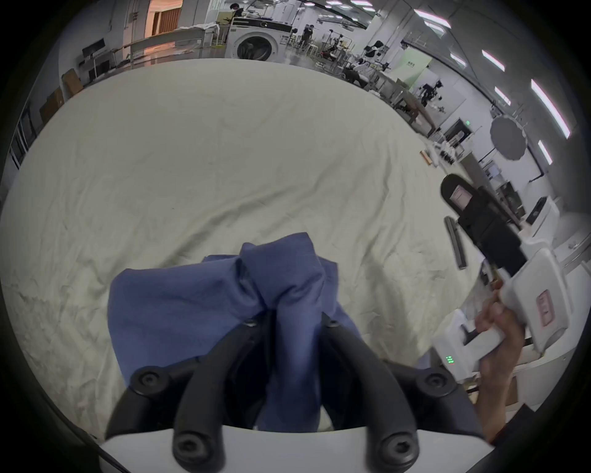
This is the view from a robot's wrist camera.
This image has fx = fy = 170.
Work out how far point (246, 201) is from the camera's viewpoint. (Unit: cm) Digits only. 20.6
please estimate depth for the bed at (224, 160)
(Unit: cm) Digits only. 21.7
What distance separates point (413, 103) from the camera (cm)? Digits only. 133.9
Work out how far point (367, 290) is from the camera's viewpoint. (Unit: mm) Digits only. 218
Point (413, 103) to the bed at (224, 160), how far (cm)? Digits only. 236.7
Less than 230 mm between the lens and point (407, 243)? No.
